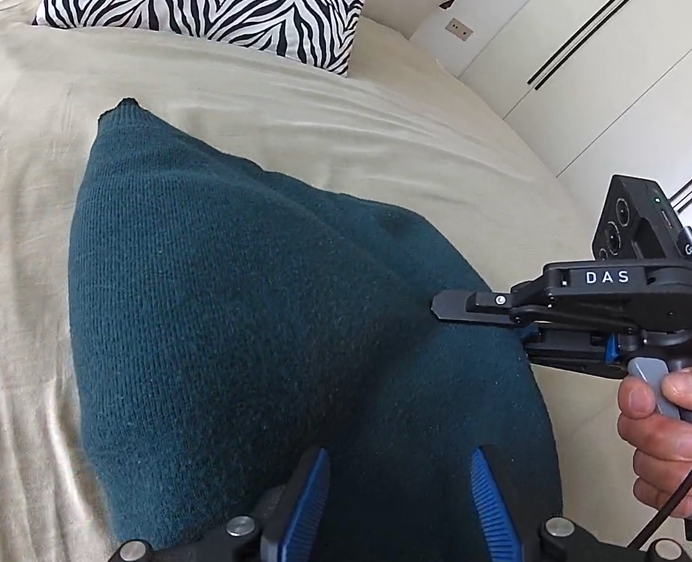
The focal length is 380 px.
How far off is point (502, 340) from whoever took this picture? Seen from the camera, point (502, 340) lies at a depth of 21 cm.
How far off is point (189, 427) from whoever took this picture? Seen from the camera, point (189, 427) lies at a depth of 10 cm.
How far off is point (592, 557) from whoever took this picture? Seen from the camera, point (592, 557) lies at a depth of 5 cm.
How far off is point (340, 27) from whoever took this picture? Seen from the camera, point (340, 27) lies at a depth of 59 cm.
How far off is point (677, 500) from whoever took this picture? Seen from the camera, point (677, 500) lies at a depth of 10 cm.
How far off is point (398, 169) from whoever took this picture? Seen from the camera, point (398, 169) lies at a depth of 43 cm.
